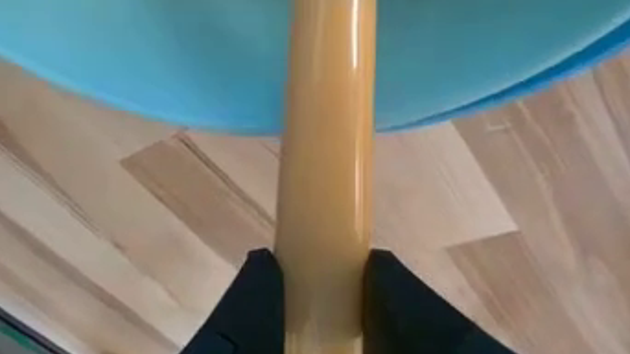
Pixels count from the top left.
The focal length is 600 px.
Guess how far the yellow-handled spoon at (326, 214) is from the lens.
10 centimetres
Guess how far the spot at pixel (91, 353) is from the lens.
39 centimetres
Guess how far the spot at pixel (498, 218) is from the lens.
24 centimetres
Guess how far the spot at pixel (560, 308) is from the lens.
27 centimetres
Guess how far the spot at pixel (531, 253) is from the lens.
25 centimetres
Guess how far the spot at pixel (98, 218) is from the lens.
28 centimetres
